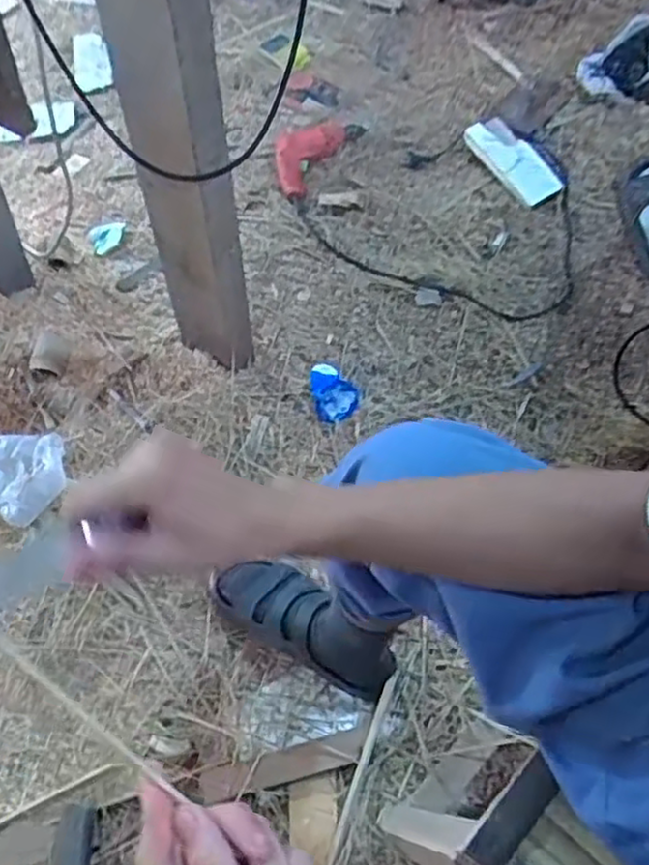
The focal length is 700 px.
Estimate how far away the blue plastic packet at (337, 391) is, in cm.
115.1
